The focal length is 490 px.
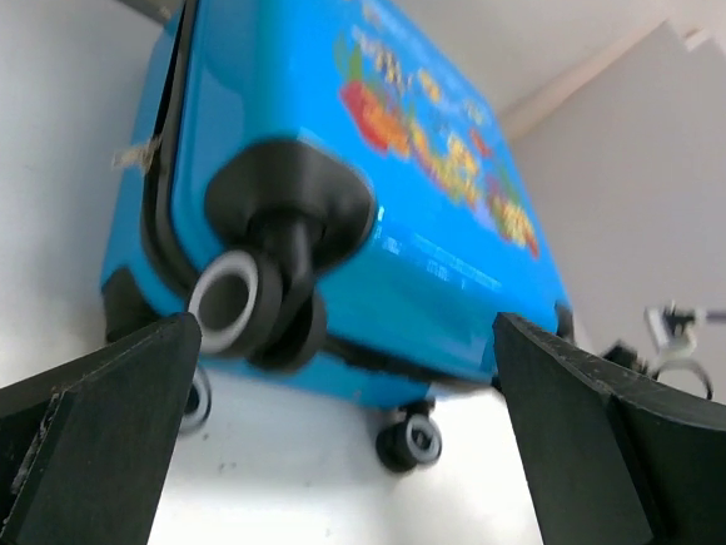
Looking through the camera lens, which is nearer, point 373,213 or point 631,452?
point 631,452

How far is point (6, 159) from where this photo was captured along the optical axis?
0.366m

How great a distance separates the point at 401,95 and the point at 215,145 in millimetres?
185

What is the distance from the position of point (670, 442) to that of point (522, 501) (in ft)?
2.375

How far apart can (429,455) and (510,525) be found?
22.9 cm

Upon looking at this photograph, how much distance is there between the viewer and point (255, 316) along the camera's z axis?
0.220 m

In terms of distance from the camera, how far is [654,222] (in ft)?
2.588

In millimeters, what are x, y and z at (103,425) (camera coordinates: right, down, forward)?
(-51, 30, 96)

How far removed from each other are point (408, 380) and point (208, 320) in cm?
25.8

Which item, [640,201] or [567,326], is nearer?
[567,326]

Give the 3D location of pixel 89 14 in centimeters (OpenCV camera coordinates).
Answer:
(-28.2, -26.6, 49.9)

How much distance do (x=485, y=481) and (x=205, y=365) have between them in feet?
1.395

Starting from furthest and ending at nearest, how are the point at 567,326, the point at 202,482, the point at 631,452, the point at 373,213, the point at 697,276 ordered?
the point at 697,276
the point at 567,326
the point at 202,482
the point at 373,213
the point at 631,452

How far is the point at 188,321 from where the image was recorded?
14.3 cm

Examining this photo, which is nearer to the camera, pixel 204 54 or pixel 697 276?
pixel 204 54

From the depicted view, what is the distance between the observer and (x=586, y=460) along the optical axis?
90 millimetres

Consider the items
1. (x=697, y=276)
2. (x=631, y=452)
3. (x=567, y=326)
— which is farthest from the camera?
(x=697, y=276)

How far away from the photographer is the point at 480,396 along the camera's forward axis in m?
0.742

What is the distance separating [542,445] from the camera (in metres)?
0.111

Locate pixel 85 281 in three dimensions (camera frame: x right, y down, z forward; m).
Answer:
(-0.210, 0.007, 0.370)

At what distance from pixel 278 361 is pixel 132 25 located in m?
0.488

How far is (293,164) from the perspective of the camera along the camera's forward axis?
255 mm

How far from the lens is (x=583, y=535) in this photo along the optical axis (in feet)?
0.300
